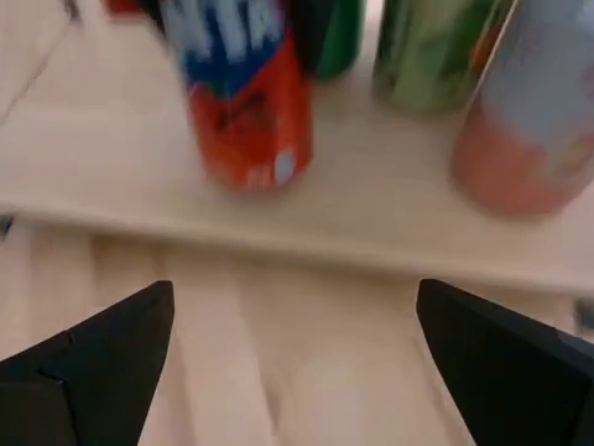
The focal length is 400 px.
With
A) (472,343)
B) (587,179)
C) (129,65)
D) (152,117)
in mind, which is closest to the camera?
(472,343)

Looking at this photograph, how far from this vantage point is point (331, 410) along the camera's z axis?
0.714ft

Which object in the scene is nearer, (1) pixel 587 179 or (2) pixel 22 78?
(1) pixel 587 179

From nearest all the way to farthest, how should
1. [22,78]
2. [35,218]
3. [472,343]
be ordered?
[472,343] < [35,218] < [22,78]

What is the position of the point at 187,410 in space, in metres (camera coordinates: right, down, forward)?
(-0.061, 0.105, 0.218)

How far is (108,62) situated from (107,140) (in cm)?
8.5

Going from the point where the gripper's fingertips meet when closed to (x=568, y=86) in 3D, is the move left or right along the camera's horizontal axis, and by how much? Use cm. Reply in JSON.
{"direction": "right", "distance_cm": 9.6}

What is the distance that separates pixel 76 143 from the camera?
0.894 ft

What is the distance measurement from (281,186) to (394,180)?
6.7 centimetres

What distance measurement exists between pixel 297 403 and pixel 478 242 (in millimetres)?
131

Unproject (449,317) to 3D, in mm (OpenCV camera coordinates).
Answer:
(35, 22, 95)

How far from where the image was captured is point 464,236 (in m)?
0.224

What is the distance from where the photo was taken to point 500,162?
197 mm

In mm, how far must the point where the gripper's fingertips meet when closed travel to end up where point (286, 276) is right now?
151

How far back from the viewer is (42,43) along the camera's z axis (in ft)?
1.327

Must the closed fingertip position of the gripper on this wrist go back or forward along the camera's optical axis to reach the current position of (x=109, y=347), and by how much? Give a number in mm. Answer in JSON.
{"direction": "back", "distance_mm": 41}

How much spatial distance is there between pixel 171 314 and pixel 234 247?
0.423 ft

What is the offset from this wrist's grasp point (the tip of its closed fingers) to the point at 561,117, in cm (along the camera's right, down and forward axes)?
(10.0, -6.0, 5.2)

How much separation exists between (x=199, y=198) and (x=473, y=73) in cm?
17.5

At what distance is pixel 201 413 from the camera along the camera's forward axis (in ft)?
0.713

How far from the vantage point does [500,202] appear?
0.217m

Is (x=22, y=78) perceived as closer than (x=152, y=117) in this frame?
No

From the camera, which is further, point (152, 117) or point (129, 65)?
point (129, 65)

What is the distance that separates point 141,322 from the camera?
81mm

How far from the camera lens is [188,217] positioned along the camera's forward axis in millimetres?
238

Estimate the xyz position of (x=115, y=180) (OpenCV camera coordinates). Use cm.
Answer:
(-12.0, -2.8, 25.5)

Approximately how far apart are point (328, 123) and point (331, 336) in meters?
0.137
